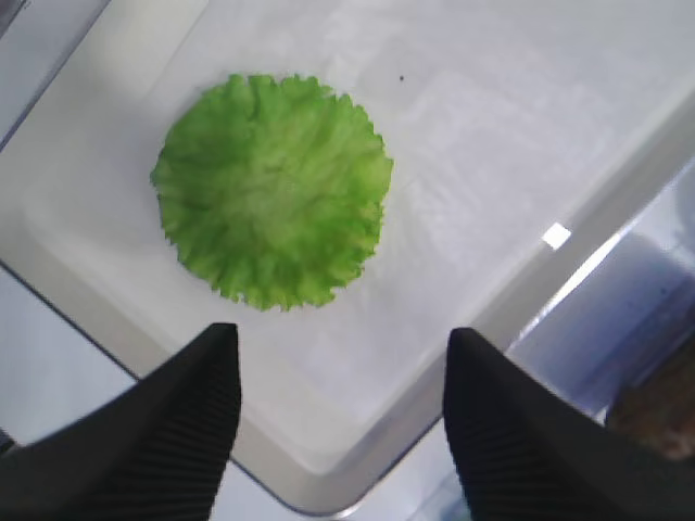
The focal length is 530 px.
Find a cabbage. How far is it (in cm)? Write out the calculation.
Pixel: (272, 174)
Edge pixels: (229, 296), (316, 79)
Size in pixels = √((316 - 229)² + (296 - 79)²) = 234 px
Actual size ≈ 11.6 cm
Distance from the camera = focal length × actual size / size in pixels = 530 × 11.6 / 234 = 26.3 cm
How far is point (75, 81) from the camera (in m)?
0.280
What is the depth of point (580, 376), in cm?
27.6
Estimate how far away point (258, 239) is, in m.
0.265
